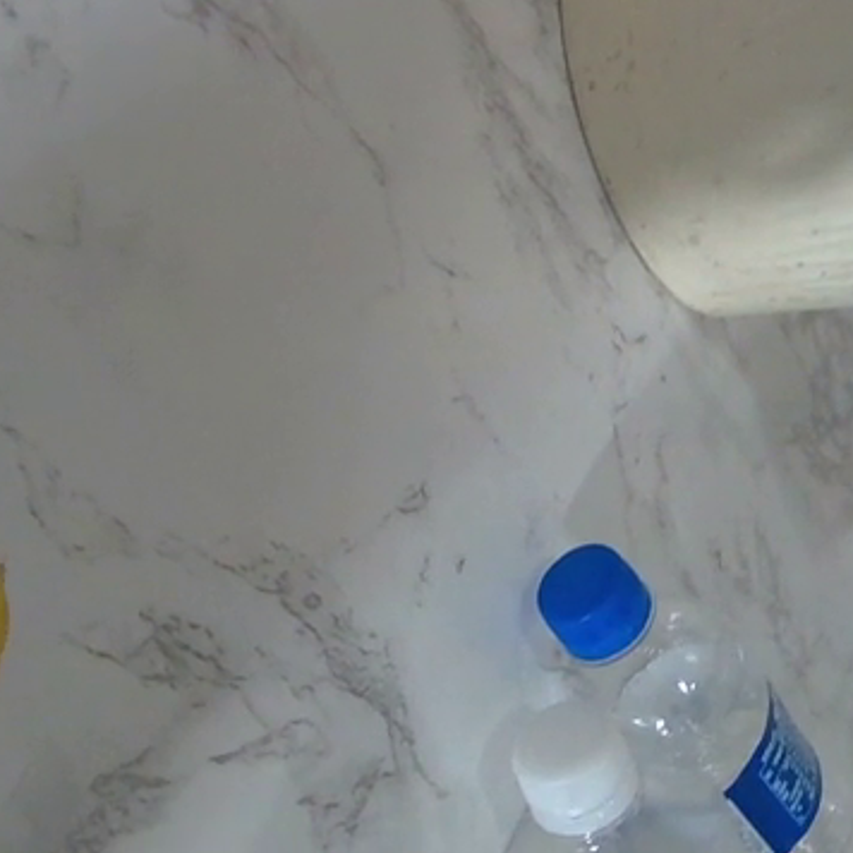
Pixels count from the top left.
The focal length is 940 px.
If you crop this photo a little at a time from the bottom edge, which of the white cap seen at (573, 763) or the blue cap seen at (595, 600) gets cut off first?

the white cap

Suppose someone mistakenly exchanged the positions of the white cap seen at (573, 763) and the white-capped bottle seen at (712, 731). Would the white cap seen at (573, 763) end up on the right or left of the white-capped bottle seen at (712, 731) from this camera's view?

right

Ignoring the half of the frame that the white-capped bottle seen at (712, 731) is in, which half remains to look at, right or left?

left

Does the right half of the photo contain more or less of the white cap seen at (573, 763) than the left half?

more

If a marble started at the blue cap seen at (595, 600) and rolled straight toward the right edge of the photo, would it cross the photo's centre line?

no

